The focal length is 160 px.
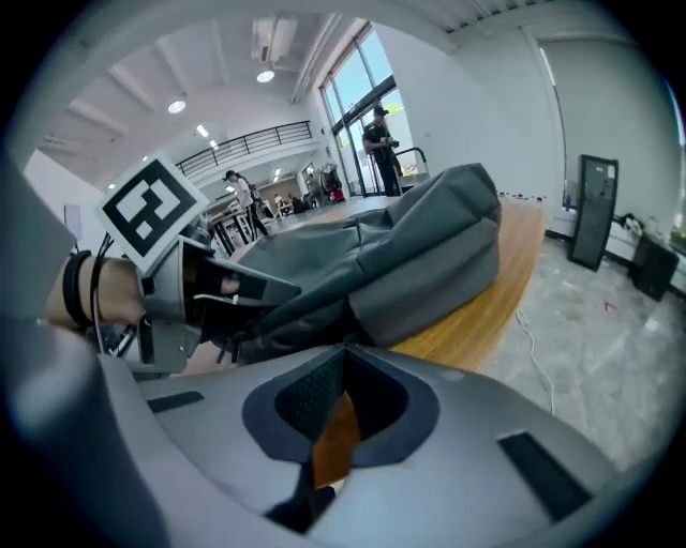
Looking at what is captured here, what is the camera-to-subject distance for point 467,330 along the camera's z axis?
13.2cm

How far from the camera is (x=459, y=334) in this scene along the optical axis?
0.432 feet

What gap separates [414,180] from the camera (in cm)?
175.5

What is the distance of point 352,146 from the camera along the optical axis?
426.9 cm

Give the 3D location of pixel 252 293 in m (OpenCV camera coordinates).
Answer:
(-0.080, 0.022, 0.126)

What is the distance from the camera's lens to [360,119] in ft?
11.302

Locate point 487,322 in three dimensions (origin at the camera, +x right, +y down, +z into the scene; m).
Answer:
(0.143, 0.056, 0.129)

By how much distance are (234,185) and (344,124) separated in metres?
3.825

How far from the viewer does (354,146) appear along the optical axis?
13.874ft

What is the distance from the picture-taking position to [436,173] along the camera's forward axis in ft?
7.901

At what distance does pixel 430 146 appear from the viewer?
86.91 inches

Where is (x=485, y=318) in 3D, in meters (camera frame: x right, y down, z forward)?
(0.144, 0.053, 0.134)

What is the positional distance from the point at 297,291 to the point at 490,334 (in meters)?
0.200

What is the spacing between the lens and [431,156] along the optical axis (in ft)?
7.557
